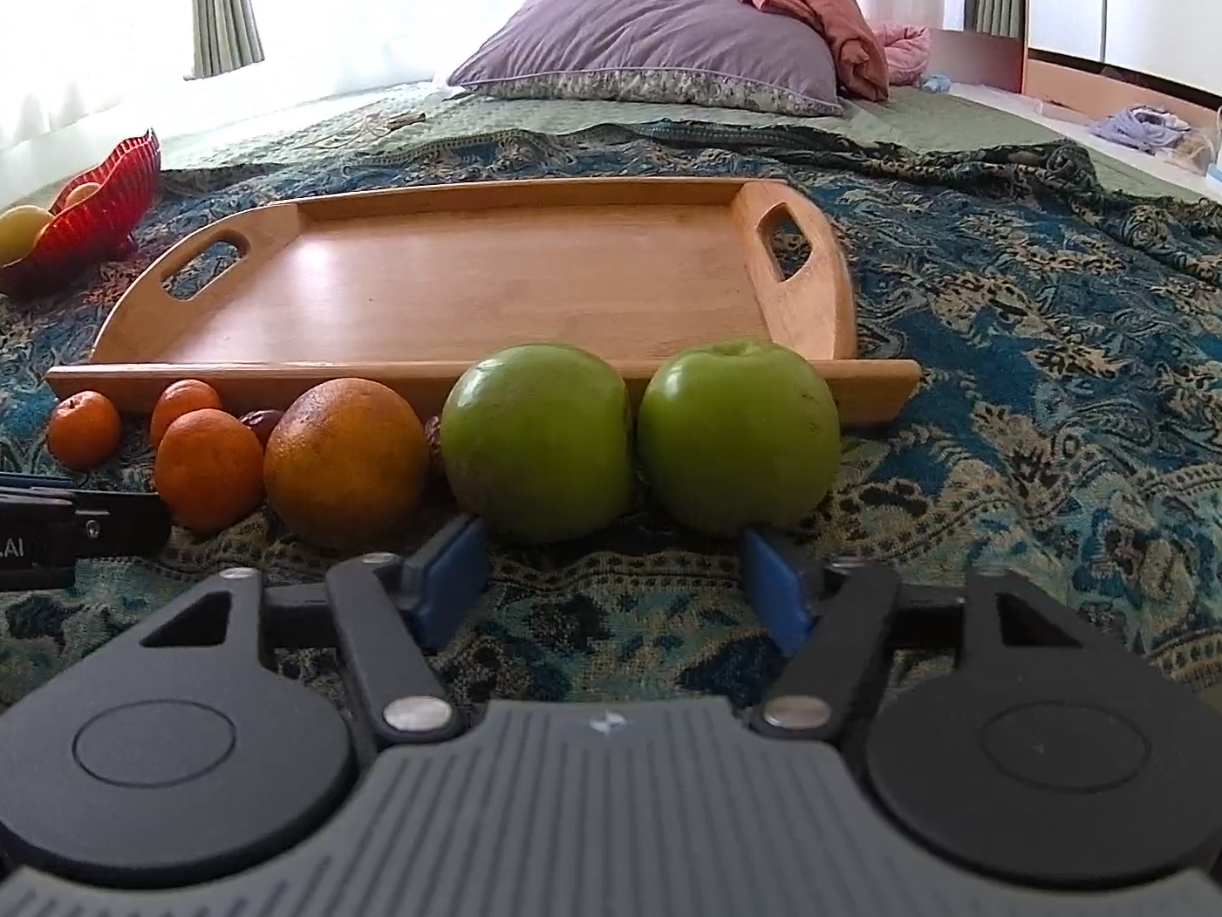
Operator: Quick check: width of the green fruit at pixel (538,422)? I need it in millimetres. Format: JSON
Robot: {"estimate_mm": 51}
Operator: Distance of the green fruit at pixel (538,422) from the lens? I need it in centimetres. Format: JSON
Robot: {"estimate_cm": 16.2}
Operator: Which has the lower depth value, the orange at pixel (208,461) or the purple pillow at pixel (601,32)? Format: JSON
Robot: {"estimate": "orange"}
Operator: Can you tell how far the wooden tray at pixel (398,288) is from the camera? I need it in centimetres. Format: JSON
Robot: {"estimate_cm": 32.2}
